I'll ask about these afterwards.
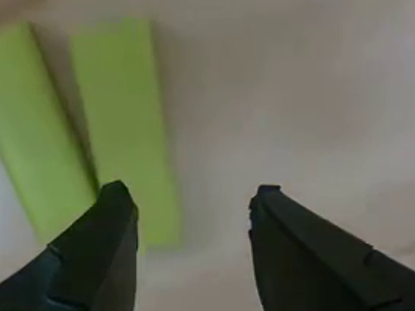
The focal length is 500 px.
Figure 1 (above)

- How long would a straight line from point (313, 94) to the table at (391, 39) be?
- 3.0 centimetres
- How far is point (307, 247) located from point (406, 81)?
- 11.3 centimetres
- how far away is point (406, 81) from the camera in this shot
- 17.2 centimetres
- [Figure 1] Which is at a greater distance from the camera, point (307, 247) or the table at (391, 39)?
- the table at (391, 39)
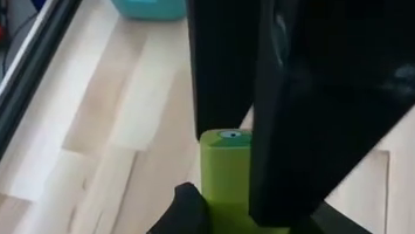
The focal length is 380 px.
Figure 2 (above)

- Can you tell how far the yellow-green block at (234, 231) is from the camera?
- 9.2 centimetres
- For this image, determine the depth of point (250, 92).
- 12.0 centimetres
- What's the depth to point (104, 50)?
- 42.6 centimetres
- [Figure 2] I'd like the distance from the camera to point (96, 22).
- 44.6 centimetres
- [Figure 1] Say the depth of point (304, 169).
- 18.2 centimetres
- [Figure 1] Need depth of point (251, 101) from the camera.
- 17.0 centimetres
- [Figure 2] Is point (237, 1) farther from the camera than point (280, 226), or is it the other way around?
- point (237, 1)
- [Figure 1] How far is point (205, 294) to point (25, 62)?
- 11.3 centimetres
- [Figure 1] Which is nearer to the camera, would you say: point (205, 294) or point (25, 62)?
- point (25, 62)
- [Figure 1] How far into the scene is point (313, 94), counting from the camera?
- 17.1 centimetres
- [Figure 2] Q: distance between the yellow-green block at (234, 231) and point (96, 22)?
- 40.2 centimetres
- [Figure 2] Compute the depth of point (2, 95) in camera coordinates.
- 38.5 centimetres
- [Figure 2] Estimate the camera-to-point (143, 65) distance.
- 41.1 centimetres
